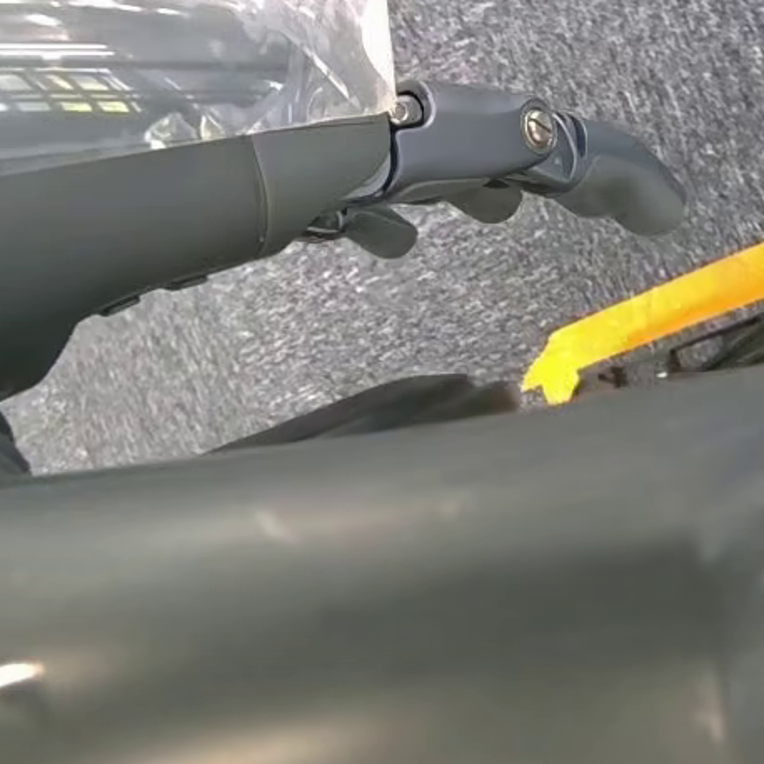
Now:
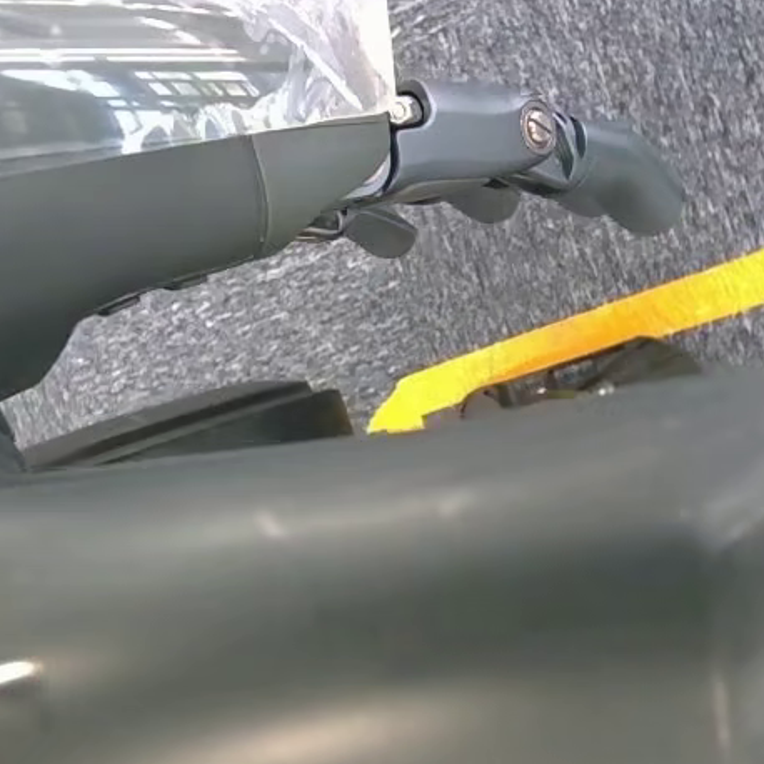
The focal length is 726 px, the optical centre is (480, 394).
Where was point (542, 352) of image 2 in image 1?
[706, 296]
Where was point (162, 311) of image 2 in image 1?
[314, 279]
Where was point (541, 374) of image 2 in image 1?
[710, 322]
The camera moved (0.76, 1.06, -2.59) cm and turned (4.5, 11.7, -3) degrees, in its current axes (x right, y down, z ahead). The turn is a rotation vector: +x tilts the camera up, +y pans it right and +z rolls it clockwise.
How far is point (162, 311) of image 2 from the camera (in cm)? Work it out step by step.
In image 1: (314, 279)
Lens distortion: small
With the camera's turn undone = (314, 279) rotated by (-4.5, -11.7, 3) degrees = (156, 318)
Disparity in y = 318 - 311 = 7 px, too small to triangulate
Depth by eye ~ 74.9 cm
